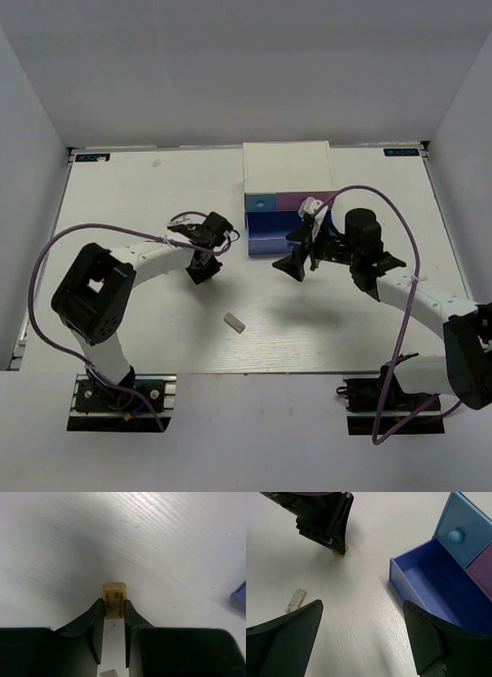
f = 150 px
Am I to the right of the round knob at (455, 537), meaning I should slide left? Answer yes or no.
no

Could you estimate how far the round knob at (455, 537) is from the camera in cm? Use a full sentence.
From the viewpoint of this photo, the round knob at (455, 537) is 19.3 cm away.

